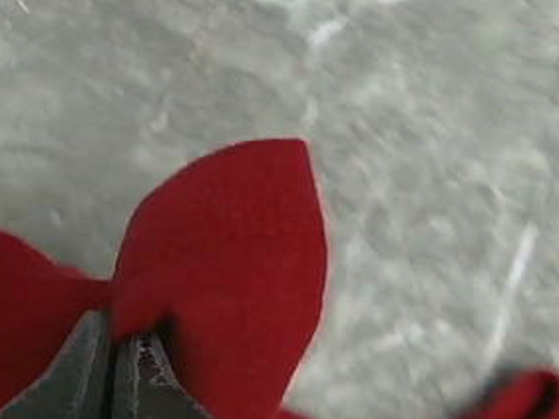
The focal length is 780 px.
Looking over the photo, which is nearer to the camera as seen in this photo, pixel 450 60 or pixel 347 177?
pixel 347 177

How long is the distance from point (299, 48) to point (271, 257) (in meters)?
0.186

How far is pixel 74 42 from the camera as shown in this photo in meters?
0.263

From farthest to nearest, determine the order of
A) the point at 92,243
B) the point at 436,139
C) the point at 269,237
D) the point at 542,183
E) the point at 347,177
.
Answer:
the point at 542,183 > the point at 436,139 > the point at 347,177 > the point at 92,243 > the point at 269,237

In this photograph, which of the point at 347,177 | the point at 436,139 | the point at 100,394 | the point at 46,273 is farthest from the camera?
the point at 436,139

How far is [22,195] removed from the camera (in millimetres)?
255

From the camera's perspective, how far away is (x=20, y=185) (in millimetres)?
254

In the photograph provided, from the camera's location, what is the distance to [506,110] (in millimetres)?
369

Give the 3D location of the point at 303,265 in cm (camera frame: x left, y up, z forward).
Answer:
(-0.4, -1.0, 14.1)

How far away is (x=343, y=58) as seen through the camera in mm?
322

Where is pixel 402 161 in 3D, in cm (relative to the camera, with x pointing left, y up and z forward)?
(-5.0, 2.0, 33.9)

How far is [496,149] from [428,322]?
83 millimetres

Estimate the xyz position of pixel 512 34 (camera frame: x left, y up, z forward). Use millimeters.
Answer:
(-102, 78, 370)

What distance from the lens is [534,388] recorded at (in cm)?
37.3

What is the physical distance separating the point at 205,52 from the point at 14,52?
0.071 meters

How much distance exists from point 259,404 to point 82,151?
14.9 centimetres

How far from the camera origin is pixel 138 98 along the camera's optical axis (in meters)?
0.276

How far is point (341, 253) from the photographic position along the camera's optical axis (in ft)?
1.063

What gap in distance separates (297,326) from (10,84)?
158 mm

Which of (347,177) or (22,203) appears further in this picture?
(347,177)

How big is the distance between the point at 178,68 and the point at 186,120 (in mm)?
19

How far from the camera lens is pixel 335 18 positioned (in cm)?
32.0

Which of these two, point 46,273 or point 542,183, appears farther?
point 542,183
